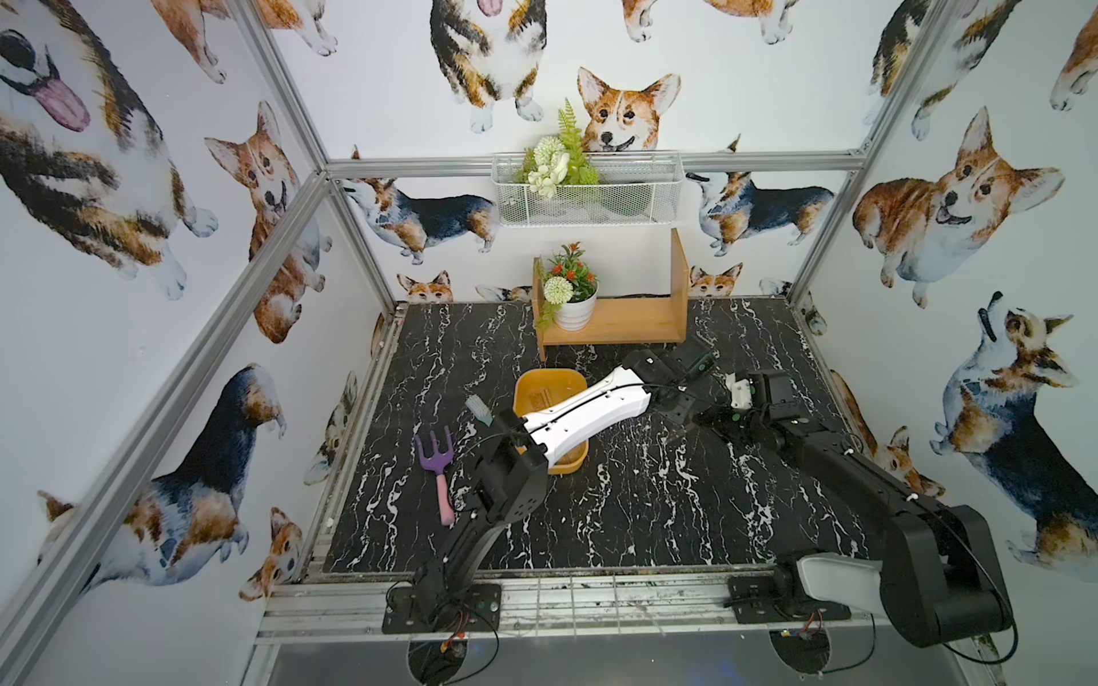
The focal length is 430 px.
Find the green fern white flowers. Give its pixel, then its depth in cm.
(552, 162), 80.7 cm
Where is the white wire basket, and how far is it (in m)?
(632, 188), 0.862 m
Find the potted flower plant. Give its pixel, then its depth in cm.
(570, 285), 96.0 cm
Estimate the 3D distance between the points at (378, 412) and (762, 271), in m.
1.087
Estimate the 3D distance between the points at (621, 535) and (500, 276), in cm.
72.9
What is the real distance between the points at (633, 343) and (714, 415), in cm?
38.9
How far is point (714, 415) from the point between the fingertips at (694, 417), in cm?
11.0
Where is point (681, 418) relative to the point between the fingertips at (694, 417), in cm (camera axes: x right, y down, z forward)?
-5.7, -2.0, -12.6
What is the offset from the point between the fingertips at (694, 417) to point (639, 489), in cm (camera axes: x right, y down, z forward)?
-11.5, 15.2, 0.5
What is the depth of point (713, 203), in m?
1.053
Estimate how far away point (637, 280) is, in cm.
121.8
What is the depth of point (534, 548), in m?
0.821
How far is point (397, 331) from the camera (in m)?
1.195
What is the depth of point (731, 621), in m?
0.744
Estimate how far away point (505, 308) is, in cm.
123.4
